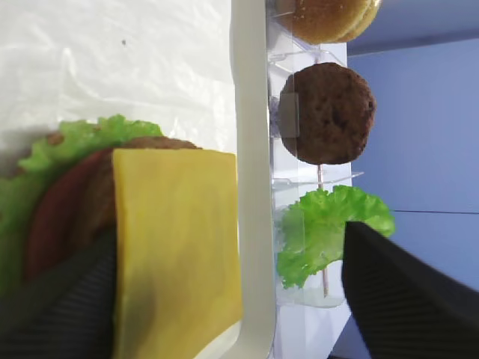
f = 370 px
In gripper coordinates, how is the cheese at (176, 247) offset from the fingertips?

0.025 m left; 0.009 m down; 0.013 m forward

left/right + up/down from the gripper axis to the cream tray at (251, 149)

0.009 m right; 0.023 m down

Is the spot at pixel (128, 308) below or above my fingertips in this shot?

below

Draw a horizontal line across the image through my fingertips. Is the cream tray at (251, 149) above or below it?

above

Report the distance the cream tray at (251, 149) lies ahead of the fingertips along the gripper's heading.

about 0.161 m

